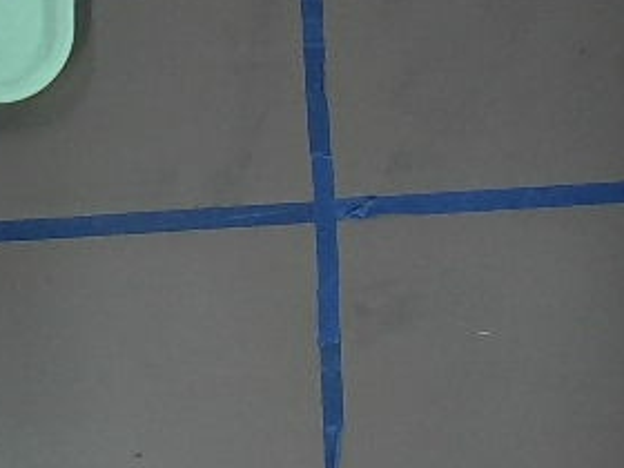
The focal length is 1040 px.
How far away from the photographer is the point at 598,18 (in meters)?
0.499

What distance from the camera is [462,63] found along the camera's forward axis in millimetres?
491

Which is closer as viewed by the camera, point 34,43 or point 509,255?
point 34,43

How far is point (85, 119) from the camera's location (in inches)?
18.37

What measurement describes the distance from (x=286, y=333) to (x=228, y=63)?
0.418 feet

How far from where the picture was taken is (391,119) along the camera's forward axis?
487 mm

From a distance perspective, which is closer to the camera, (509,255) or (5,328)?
(5,328)

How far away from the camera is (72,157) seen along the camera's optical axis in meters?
0.467

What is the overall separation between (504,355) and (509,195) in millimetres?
75

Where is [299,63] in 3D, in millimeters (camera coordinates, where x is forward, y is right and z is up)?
(480, -6, 78)

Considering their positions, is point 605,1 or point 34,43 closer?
point 34,43

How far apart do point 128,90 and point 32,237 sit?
3.18 inches

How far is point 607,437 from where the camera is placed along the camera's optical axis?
1.667 feet

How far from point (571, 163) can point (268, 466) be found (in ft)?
0.655

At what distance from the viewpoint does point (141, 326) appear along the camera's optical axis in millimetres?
474

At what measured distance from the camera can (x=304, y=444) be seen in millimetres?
488

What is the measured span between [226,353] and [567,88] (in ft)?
0.656

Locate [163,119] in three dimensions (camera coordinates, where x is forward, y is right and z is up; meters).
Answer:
(0.472, -0.068, 0.053)

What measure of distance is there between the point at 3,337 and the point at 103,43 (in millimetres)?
143

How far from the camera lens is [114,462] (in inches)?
18.71

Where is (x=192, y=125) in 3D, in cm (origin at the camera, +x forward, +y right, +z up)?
(47.4, -5.5, 5.0)
